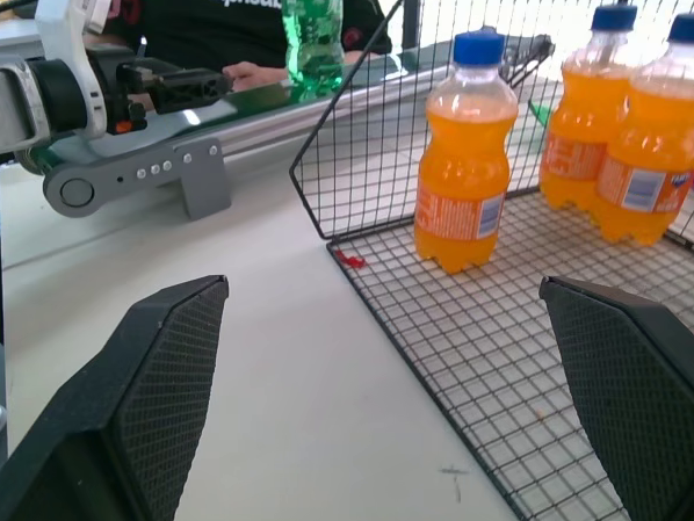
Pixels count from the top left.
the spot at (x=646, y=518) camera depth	69 mm
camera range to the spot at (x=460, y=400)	253 mm
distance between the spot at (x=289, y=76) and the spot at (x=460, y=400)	427 mm
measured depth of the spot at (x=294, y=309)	315 mm
